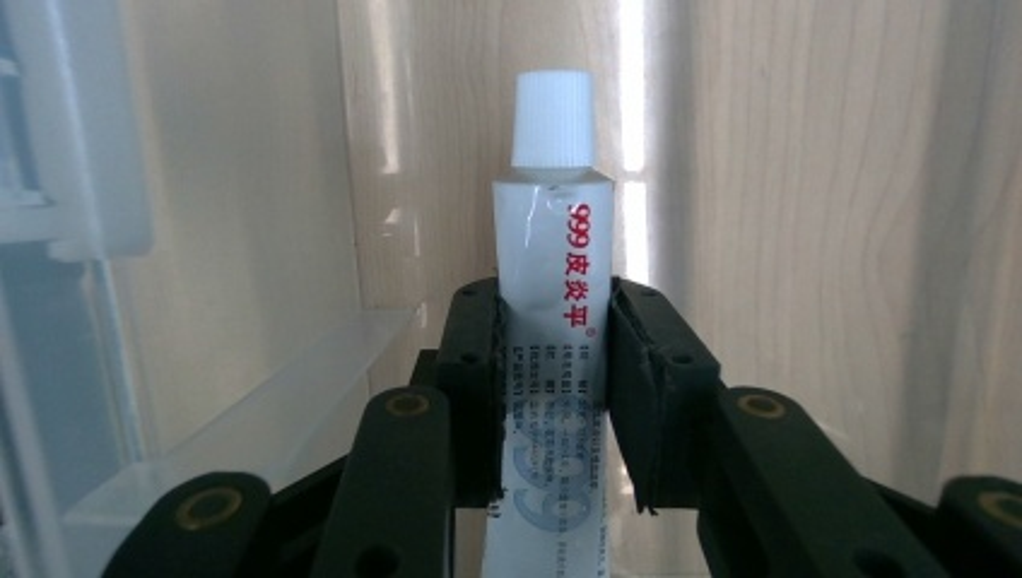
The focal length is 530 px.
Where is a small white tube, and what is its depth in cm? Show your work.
Position in the image: (555, 196)
Edge pixels: (508, 322), (607, 324)
Size in the image = sqrt((607 - 508)**2 + (324 - 322)**2) = 99 px
Physical size ~ 1.8 cm
Depth = focal length * physical size / size in the image = 530 * 1.8 / 99 = 9.6 cm
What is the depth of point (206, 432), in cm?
16.3
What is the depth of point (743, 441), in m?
0.063
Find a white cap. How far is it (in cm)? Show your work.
Position in the image: (555, 90)
Edge pixels: (553, 71), (553, 167)
Size in the image = 167 - 71 = 96 px
Physical size ~ 1.6 cm
Depth = focal length * physical size / size in the image = 530 * 1.6 / 96 = 8.8 cm
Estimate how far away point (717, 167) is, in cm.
14.6
